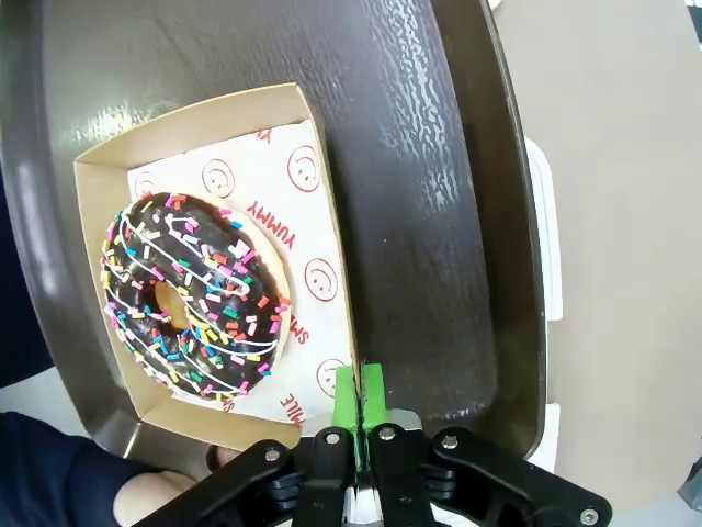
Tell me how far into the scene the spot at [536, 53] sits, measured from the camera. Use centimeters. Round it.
31
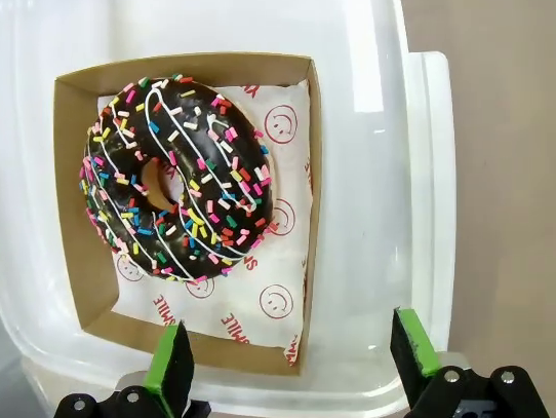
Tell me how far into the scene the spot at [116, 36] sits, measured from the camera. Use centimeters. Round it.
18
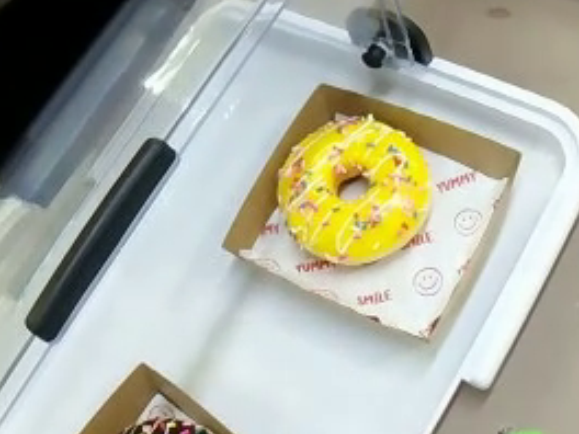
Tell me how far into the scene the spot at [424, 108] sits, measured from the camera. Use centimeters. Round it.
50
